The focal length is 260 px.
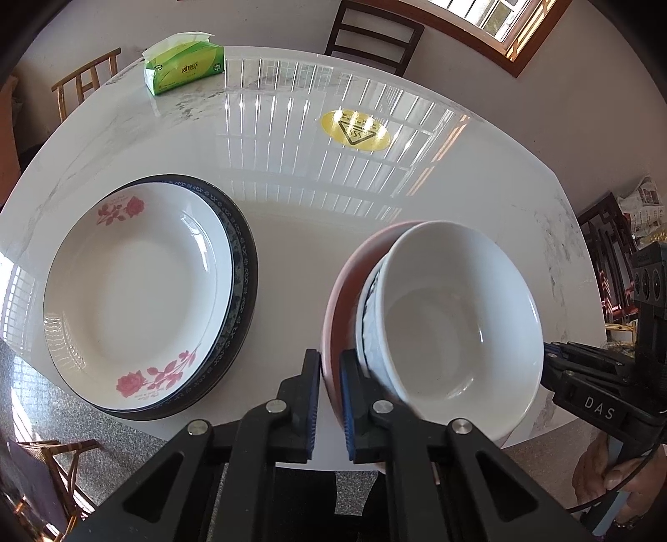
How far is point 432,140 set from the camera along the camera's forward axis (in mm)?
336

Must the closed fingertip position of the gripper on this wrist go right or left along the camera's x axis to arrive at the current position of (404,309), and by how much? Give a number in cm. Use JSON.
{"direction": "right", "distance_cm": 4.5}

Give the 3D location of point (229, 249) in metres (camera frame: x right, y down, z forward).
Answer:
(-0.065, -0.025, 0.155)

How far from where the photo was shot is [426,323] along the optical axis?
15.0 centimetres

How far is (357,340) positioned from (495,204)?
355 millimetres

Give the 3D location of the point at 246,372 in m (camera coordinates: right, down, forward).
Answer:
(-0.058, 0.059, 0.167)

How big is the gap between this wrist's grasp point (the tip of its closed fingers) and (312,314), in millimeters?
67

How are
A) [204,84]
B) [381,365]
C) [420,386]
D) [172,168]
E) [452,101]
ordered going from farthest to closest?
[452,101] > [204,84] > [172,168] > [420,386] > [381,365]

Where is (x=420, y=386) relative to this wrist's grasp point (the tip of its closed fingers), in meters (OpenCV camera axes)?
(0.055, 0.023, 0.007)

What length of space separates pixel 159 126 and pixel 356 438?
15.17 inches

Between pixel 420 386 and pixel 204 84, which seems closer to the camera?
pixel 420 386

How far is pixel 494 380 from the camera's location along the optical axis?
0.127m

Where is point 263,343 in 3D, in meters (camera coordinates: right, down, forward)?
(-0.047, 0.040, 0.178)

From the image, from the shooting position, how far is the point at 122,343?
0.140 metres

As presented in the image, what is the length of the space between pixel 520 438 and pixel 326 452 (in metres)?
0.234

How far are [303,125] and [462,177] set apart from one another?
0.236 metres

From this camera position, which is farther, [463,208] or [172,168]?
[463,208]

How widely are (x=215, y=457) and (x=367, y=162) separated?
303 mm

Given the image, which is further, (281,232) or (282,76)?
(282,76)

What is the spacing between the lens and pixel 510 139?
1.569ft

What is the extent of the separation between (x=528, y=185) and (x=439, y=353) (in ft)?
1.686

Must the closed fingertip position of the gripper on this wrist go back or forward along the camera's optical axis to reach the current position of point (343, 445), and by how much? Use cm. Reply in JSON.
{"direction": "forward", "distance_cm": 3.2}

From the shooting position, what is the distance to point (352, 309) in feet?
0.396

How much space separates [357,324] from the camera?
11.0cm

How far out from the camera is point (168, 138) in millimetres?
227

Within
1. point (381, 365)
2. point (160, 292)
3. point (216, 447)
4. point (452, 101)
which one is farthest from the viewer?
point (452, 101)

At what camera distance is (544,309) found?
271mm
